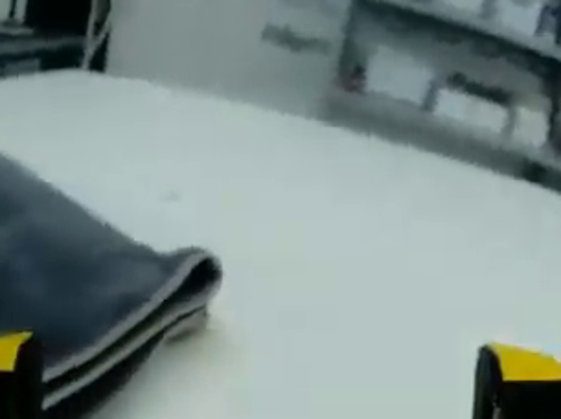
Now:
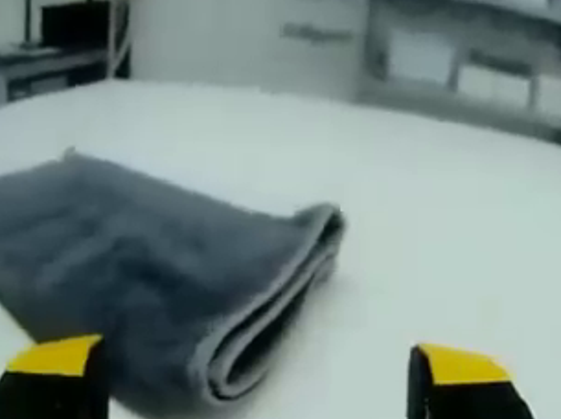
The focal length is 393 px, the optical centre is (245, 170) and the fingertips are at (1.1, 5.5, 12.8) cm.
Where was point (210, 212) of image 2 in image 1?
[92, 236]
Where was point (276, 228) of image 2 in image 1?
[146, 267]
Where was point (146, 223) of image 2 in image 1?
[23, 240]
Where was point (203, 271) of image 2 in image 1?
[49, 307]
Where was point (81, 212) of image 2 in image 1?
out of view
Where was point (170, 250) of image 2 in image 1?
[29, 275]
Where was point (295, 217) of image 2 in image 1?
[171, 257]
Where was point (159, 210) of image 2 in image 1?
[43, 226]
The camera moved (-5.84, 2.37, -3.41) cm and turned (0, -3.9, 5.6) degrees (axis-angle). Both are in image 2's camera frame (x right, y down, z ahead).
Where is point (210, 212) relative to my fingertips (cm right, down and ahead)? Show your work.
Same point in image 1: (92, 236)
Lens distortion: too large to triangulate
Depth ≈ 30.3 cm
Right of the camera = (x − centre x) × depth / focal length = (210 − 245) × 30.3 / 393 = -2.7 cm
Down from the camera = (y − centre y) × depth / focal length = (212 − 170) × 30.3 / 393 = 3.2 cm
From the fingertips = (right, down, depth) − fingertips = (-2.7, 3.2, 30.3) − (1.1, 5.5, 12.8) = (-3.8, -2.3, 17.5) cm
Between the fingers? no
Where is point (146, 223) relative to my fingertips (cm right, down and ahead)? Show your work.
Same point in image 1: (23, 240)
Lens distortion: too large to triangulate
Depth ≈ 27.4 cm
Right of the camera ≈ -7.1 cm
Down from the camera ≈ 3.8 cm
From the fingertips = (right, down, depth) − fingertips = (-7.1, 3.8, 27.4) − (1.1, 5.5, 12.8) = (-8.2, -1.7, 14.6) cm
Between the fingers? no
